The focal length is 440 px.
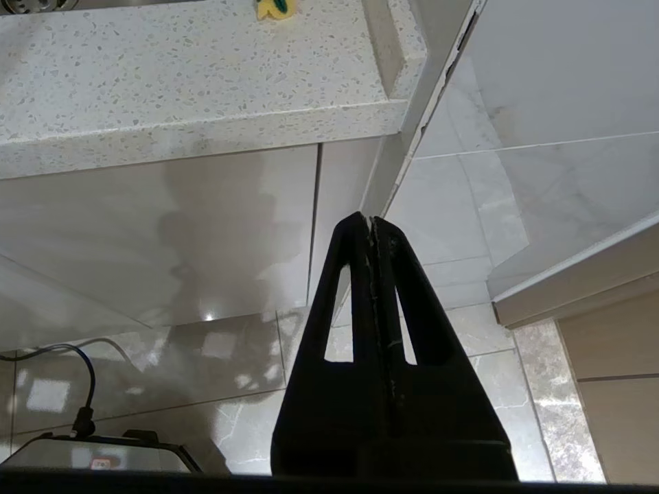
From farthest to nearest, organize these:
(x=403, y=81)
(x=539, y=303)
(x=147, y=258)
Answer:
(x=539, y=303)
(x=147, y=258)
(x=403, y=81)

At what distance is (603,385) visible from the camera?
2.869 feet

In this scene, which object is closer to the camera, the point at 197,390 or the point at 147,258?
the point at 147,258

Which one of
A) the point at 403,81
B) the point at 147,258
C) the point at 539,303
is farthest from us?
the point at 539,303

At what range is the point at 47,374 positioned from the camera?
3.037ft

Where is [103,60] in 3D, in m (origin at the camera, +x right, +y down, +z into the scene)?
(-0.143, -0.118, 0.278)

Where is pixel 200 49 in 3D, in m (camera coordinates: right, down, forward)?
(-0.082, -0.127, 0.283)

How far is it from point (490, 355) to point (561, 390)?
0.168 metres

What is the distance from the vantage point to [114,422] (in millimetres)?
908

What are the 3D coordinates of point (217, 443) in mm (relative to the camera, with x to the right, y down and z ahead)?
(-232, 408, 911)

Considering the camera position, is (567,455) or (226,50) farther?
(567,455)

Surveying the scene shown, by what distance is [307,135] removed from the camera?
29.6cm

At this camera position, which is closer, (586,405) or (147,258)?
(147,258)

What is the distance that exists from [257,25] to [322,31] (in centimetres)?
4.3

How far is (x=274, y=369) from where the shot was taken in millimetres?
960

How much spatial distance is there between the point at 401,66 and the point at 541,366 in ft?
2.988

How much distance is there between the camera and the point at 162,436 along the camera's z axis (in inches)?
35.92

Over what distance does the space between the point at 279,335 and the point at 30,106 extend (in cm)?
76.8

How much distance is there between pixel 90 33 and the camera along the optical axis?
0.283 meters

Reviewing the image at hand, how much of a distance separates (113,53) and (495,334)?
92.3 cm

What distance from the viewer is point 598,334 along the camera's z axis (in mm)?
851

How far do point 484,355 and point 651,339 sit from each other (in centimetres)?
31.8

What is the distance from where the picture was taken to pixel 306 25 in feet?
0.962
